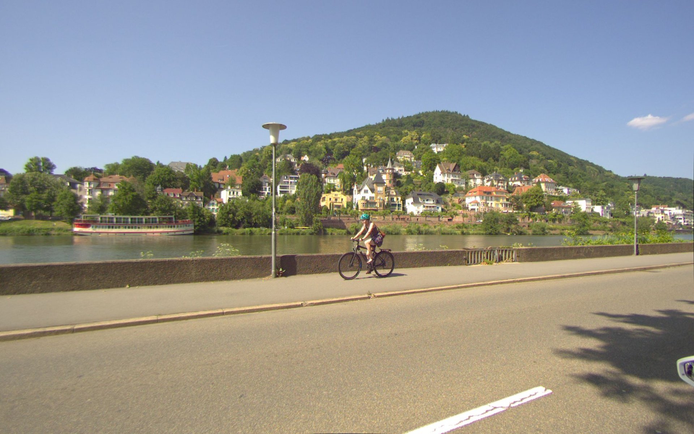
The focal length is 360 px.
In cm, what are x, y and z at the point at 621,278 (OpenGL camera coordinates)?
(813, -169, -1062)

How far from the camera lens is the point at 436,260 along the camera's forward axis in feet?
41.8

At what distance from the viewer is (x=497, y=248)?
47.9 feet

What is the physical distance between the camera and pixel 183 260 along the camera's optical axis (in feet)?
28.1

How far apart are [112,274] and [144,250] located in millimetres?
1598

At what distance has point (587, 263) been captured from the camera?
46.0ft

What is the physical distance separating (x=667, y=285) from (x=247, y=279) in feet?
35.6

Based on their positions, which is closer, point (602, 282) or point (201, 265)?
point (201, 265)

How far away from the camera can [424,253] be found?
40.8 feet

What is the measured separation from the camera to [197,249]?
9.89m

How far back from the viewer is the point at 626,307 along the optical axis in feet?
21.8

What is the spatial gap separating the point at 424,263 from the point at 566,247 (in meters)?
8.86

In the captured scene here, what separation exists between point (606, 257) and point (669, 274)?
215 inches

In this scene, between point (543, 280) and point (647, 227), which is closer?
point (543, 280)

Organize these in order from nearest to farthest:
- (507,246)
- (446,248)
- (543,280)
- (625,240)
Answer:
(543,280), (446,248), (507,246), (625,240)

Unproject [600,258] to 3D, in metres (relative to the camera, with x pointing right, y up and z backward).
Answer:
(11.45, -1.69, -16.27)

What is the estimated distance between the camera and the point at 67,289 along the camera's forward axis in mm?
7426

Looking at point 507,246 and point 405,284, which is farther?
point 507,246

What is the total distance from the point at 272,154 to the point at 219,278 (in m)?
3.36

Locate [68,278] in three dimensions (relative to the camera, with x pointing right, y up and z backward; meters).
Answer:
(-5.90, -1.18, -7.46)

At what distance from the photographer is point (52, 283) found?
24.0 ft

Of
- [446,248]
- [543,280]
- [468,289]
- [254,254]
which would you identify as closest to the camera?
[468,289]

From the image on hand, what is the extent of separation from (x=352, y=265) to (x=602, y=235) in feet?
66.1
